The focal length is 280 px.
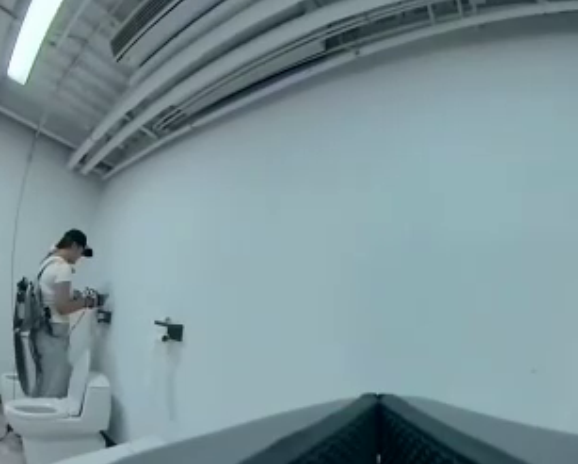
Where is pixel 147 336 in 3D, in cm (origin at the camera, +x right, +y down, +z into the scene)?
(-94.6, 65.4, 180.1)

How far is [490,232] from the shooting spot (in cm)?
76.4

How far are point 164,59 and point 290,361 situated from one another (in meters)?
1.850

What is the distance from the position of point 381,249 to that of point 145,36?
5.976 ft

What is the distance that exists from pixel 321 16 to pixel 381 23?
0.409 meters

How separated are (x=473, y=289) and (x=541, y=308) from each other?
22.0 cm

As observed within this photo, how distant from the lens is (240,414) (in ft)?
3.854

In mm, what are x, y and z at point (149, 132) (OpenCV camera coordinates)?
(-1166, -805, 2325)

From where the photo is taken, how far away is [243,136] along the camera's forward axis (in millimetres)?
1755

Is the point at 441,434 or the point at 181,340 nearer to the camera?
the point at 441,434

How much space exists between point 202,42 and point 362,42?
84.0cm

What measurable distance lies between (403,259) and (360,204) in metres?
0.296

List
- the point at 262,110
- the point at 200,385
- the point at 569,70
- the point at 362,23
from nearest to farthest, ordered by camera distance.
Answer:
1. the point at 569,70
2. the point at 362,23
3. the point at 200,385
4. the point at 262,110

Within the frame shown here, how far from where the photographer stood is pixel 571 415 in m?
0.446

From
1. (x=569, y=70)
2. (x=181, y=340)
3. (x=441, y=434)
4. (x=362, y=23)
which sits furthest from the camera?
(x=181, y=340)

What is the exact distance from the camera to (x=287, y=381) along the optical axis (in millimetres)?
1070

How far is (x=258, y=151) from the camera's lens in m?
1.614

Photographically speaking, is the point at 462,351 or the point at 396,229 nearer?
the point at 462,351

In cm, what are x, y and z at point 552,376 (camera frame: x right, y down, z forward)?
(72.3, 41.5, 51.9)

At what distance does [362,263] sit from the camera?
1.021 m

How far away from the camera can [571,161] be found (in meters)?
0.646

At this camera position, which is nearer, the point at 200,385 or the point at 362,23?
the point at 362,23

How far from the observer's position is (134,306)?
2.007 metres
